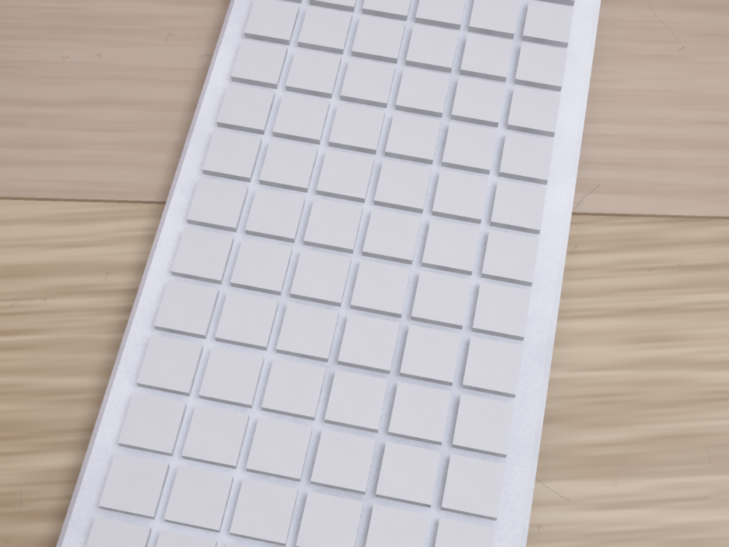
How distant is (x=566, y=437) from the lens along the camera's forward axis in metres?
0.37

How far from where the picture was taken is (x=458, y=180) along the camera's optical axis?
386 millimetres

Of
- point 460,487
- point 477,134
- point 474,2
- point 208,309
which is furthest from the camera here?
point 474,2

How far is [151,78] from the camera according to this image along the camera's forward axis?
1.388 feet

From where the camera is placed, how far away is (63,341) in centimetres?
37.8

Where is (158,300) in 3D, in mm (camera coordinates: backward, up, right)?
(-368, -8, -64)

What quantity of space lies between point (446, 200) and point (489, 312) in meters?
0.04

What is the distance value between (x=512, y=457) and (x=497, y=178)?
95 mm

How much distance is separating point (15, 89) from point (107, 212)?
0.06m

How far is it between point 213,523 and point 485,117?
0.528ft

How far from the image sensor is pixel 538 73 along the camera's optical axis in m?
0.41

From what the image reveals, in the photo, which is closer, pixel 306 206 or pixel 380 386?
pixel 380 386

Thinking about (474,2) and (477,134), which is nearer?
(477,134)

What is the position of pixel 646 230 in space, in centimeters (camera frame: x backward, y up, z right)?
(-40.0, 1.5, 9.5)

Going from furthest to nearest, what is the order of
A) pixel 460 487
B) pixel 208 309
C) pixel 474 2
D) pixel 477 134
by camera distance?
pixel 474 2 > pixel 477 134 > pixel 208 309 > pixel 460 487

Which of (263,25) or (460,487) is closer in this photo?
(460,487)

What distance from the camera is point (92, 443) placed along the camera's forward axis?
1.139 feet

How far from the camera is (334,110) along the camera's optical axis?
40.1 centimetres

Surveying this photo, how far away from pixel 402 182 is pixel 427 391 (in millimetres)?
73

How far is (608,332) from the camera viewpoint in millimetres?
383

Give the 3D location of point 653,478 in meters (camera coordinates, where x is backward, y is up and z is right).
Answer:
(-0.361, -0.062, 0.088)

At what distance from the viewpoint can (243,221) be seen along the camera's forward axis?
1.250ft

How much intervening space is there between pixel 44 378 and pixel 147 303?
0.04m
